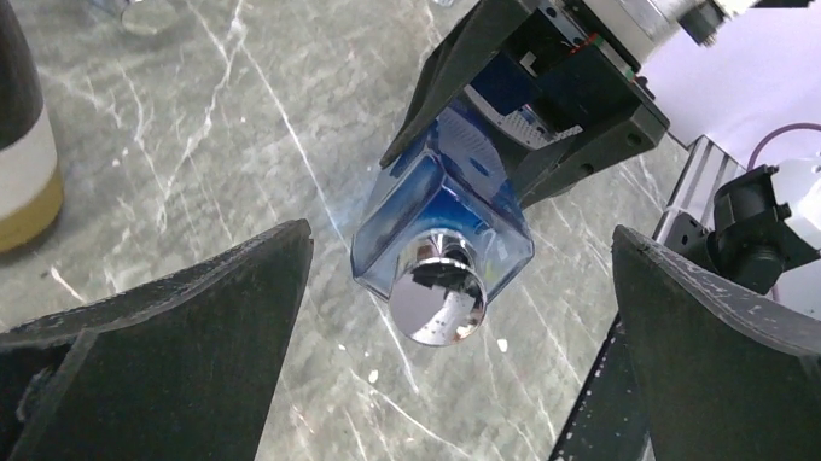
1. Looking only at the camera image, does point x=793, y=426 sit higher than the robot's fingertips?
Nope
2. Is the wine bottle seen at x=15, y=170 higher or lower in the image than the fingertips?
Higher
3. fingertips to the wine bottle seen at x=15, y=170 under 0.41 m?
Yep
